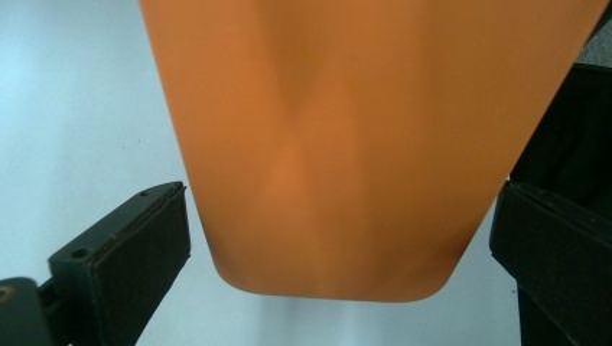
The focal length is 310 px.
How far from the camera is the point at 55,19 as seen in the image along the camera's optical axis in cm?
19.5

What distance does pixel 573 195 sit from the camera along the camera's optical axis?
20.8cm

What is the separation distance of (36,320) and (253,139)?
0.046 meters

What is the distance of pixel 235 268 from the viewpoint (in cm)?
9.7

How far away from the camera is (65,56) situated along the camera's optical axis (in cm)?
18.9

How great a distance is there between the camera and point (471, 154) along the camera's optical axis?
66mm

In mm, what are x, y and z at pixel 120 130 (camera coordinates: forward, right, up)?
(177, -105, 24)

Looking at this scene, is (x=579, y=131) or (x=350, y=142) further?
(x=579, y=131)

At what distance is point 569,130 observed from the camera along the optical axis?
236 millimetres

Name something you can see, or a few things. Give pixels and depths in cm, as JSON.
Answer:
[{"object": "case", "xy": [347, 144], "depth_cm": 6.7}]

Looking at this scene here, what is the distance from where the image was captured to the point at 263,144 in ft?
0.221

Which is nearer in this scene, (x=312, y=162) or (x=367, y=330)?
(x=312, y=162)

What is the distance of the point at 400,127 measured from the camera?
0.063 metres

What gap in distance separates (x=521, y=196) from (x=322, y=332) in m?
0.112

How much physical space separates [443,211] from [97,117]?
0.622 ft

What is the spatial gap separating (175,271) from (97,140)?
13.5cm

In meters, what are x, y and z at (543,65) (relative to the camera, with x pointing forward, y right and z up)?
(0.053, 0.041, 0.019)
